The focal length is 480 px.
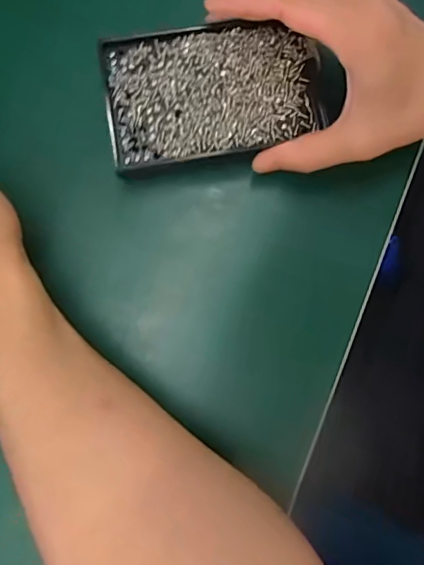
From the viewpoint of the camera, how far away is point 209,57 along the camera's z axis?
28.3 centimetres

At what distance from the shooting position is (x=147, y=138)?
28.5 cm

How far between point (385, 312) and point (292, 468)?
201mm

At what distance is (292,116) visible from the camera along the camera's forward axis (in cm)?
28.8

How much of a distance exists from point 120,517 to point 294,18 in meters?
0.253

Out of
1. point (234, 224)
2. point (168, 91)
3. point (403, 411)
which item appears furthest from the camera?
point (403, 411)

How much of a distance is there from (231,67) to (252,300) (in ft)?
0.517

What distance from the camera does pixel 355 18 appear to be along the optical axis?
0.736 feet

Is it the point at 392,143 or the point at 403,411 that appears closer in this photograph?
the point at 392,143

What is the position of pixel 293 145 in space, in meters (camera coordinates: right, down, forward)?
(0.049, -0.084, 0.274)

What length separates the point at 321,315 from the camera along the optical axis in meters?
0.344

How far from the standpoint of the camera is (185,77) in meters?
0.284

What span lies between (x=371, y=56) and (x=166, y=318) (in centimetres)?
19.8

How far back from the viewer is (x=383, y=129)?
25.7 cm

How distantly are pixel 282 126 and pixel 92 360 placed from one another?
0.174 m

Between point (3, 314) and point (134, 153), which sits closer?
point (3, 314)

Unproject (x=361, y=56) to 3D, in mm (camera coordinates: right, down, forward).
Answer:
(81, -121, 232)

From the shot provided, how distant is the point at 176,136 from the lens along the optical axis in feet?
0.930

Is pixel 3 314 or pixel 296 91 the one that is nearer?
pixel 3 314

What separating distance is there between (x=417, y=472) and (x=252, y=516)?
209mm

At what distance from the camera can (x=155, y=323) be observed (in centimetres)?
31.3

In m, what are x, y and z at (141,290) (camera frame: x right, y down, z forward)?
(-0.045, 0.001, 0.317)

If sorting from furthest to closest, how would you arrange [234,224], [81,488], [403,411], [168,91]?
1. [403,411]
2. [234,224]
3. [168,91]
4. [81,488]
